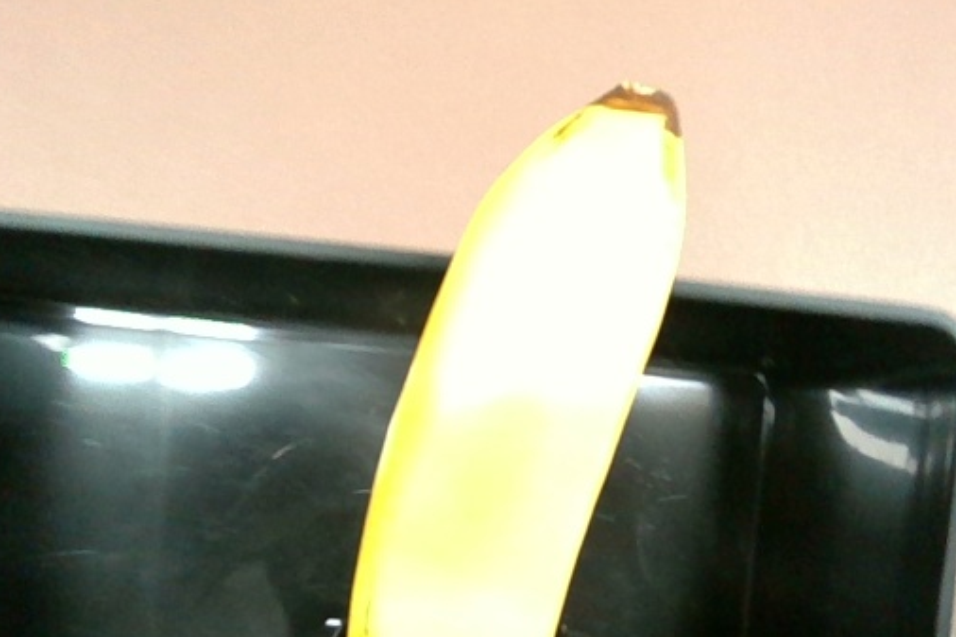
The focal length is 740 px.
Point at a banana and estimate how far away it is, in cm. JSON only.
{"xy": [512, 499], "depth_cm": 11.0}
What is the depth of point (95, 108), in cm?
26.2
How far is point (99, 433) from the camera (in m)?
0.264
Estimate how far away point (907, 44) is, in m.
0.272
